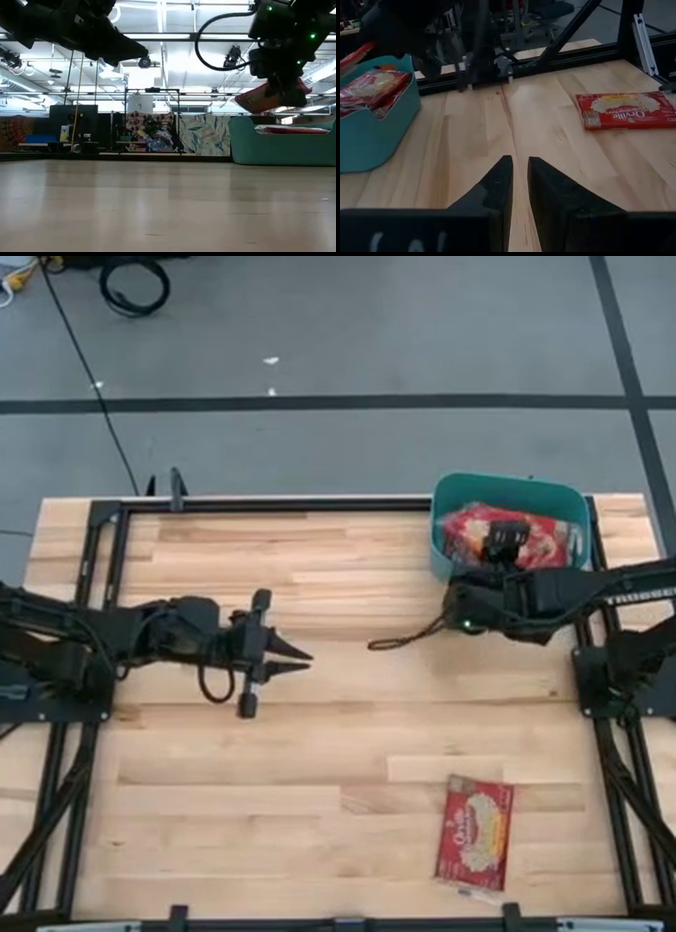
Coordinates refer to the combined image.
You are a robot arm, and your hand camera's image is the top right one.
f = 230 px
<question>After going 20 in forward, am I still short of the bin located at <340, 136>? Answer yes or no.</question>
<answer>no</answer>
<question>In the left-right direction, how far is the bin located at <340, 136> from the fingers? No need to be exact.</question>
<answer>left: 25 cm</answer>
